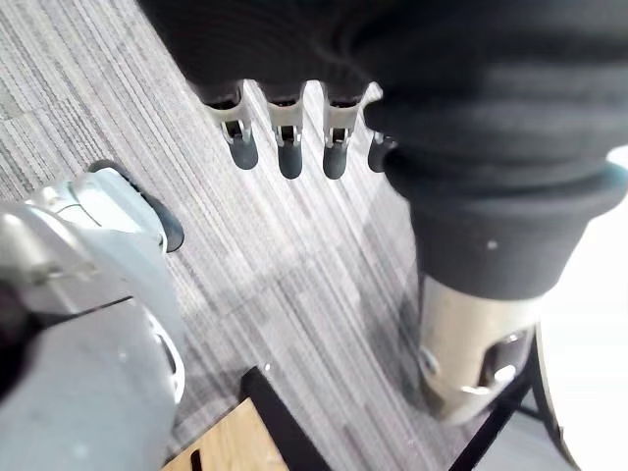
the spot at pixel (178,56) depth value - 77 millimeters
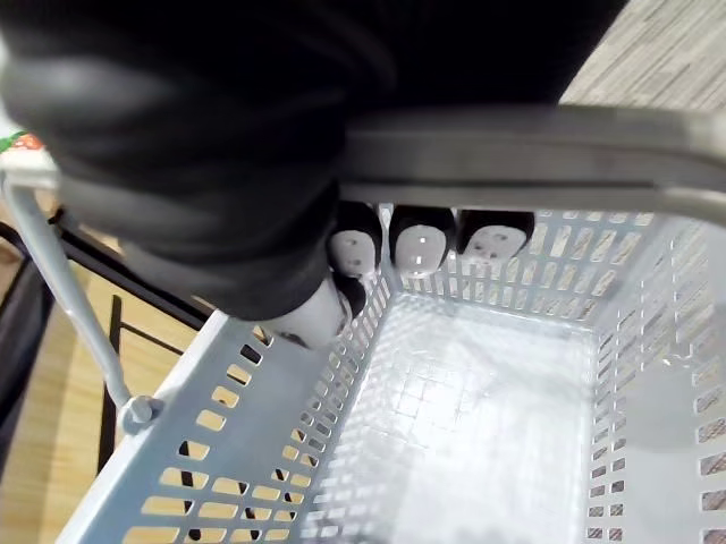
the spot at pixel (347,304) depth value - 112 millimeters
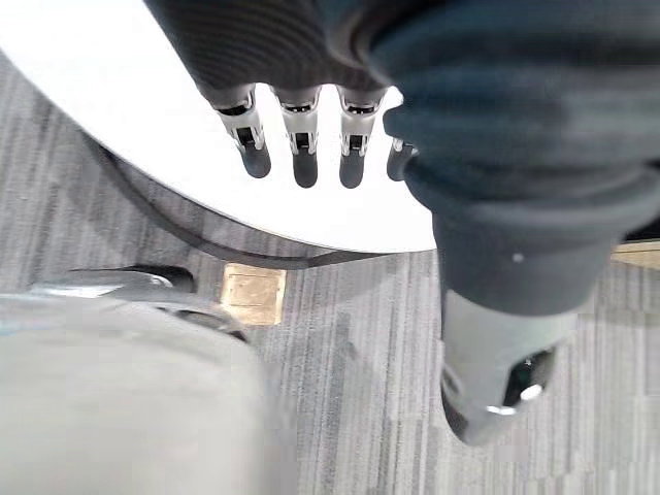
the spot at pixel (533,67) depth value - 42 millimeters
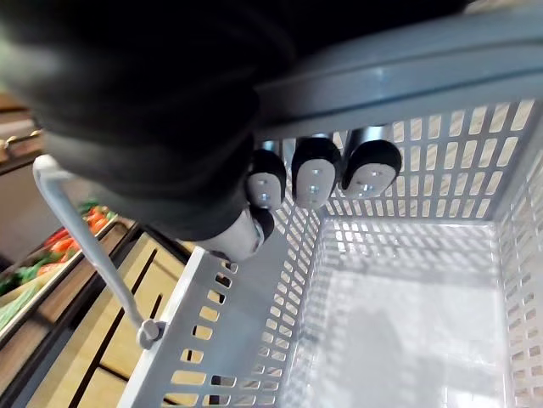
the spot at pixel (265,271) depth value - 261 millimeters
